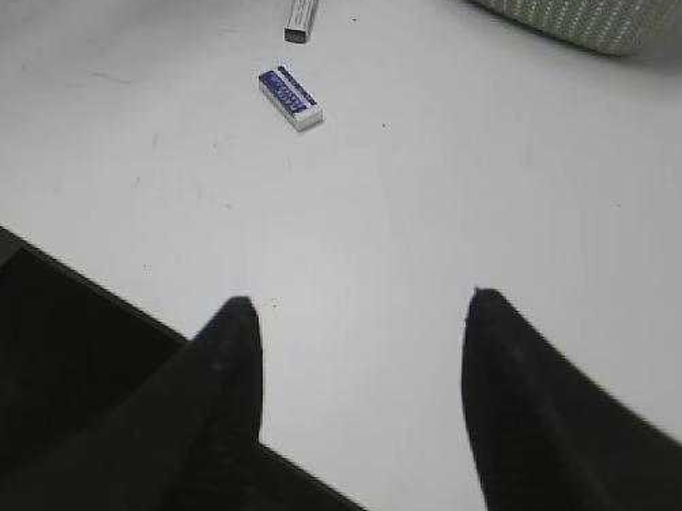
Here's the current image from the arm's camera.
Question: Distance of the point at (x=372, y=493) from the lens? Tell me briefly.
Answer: Looking through the camera, the point at (x=372, y=493) is about 31.5 centimetres away.

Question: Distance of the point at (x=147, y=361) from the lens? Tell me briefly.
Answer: Looking through the camera, the point at (x=147, y=361) is about 115.3 centimetres away.

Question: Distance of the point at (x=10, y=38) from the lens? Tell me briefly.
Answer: Looking through the camera, the point at (x=10, y=38) is about 45.9 centimetres away.

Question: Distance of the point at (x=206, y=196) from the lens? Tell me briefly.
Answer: Looking through the camera, the point at (x=206, y=196) is about 39.7 centimetres away.

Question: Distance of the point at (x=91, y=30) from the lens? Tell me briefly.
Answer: Looking through the camera, the point at (x=91, y=30) is about 46.5 centimetres away.

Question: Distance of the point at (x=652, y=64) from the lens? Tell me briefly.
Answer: Looking through the camera, the point at (x=652, y=64) is about 46.4 centimetres away.

